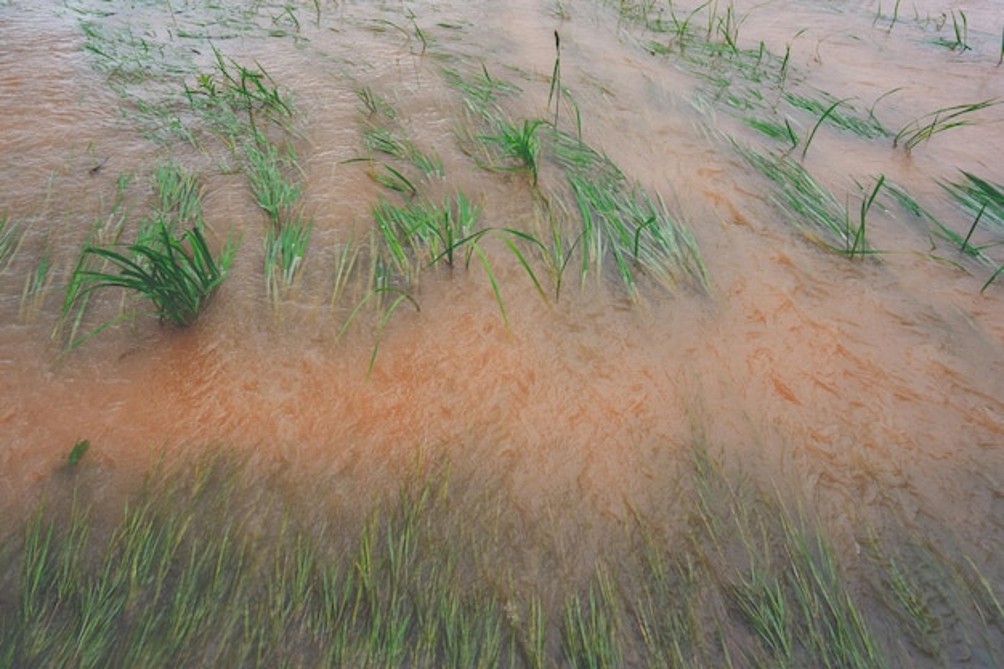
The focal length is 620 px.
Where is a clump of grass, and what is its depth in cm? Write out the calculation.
Pixel: (162, 271)
Edge pixels: (74, 275), (226, 271)
Apparent span = √((226 - 74)² + (275 - 271)²) = 152 px
Actual span ≈ 45.0 cm
Depth = focal length × actual span / apparent span = 620 × 45.0 / 152 = 183.6 cm
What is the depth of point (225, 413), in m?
1.664
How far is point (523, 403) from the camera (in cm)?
176.9
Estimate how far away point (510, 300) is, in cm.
204.9
